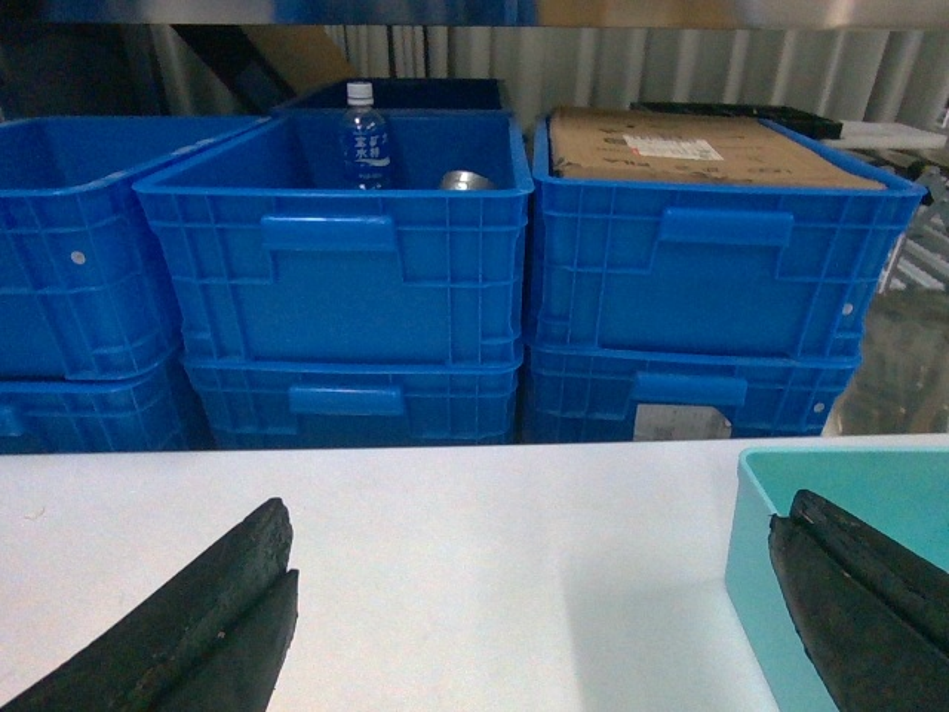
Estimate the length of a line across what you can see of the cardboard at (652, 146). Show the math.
Real size ≈ 29.1 cm
Edges: (551, 142), (819, 155)
Apparent size = √((819 − 551)² + (155 − 142)²) = 268 px
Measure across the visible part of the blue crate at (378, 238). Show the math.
Real size ≈ 29.0 cm
Edges: (160, 238), (522, 238)
Apparent size = 522 − 160 = 362 px
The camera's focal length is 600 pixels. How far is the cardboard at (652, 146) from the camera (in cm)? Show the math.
Distance from the camera = focal length × real size ÷ apparent size = 600 × 29.1 ÷ 268 = 65.1 cm
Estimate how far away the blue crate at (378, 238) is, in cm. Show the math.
Distance from the camera = focal length × real size ÷ apparent size = 600 × 29.0 ÷ 362 = 48.1 cm
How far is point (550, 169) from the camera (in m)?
0.565
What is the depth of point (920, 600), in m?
0.076
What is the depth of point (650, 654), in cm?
35.7
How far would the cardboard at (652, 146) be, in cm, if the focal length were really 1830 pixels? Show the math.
Distance from the camera = focal length × real size ÷ apparent size = 1830 × 29.1 ÷ 268 = 198.7 cm
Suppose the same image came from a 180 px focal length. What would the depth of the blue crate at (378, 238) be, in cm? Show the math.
Distance from the camera = focal length × real size ÷ apparent size = 180 × 29.0 ÷ 362 = 14.4 cm
